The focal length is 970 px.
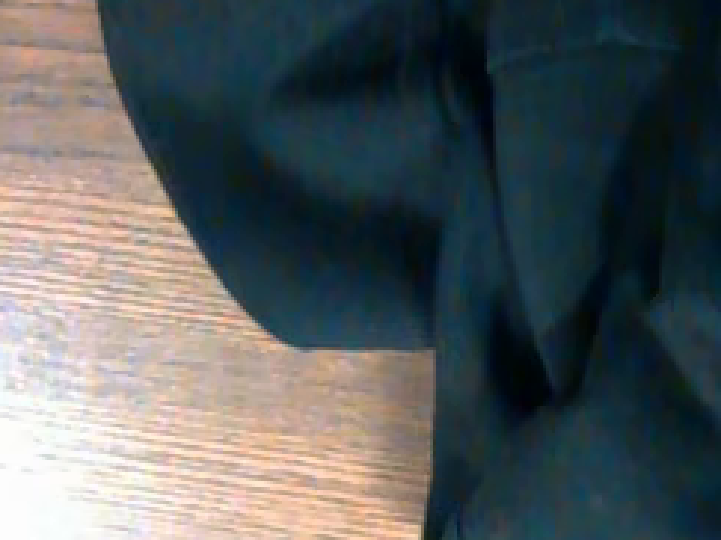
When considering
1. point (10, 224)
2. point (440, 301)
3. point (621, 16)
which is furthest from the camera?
point (10, 224)

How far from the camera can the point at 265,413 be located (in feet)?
0.68

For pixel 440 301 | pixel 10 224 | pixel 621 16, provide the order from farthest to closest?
pixel 10 224 > pixel 440 301 > pixel 621 16

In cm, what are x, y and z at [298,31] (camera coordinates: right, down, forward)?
(-1.0, -4.2, 17.0)

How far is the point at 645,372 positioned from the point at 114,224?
0.364 ft

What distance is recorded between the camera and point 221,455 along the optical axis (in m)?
0.21

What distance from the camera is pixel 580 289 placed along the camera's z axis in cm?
16.2

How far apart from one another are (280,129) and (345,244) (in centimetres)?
2.4

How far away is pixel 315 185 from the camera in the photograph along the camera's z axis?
179 mm

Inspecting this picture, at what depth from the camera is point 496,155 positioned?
0.16 m

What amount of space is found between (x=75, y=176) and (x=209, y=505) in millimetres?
75

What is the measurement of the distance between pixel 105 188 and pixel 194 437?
0.06m

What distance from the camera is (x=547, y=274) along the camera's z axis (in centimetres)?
16.2

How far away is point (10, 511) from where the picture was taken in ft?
0.72

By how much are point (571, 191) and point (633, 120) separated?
0.02 meters

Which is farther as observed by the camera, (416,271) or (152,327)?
(152,327)

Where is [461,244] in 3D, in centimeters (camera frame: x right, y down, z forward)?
(1.8, -0.4, 16.7)

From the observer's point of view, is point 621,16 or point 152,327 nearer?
point 621,16

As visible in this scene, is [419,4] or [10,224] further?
[10,224]

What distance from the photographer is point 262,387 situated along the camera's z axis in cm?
20.5

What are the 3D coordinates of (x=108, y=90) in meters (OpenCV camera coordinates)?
(-0.049, -0.036, 0.197)

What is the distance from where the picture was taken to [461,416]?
0.588 ft

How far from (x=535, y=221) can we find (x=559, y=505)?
4.9 centimetres
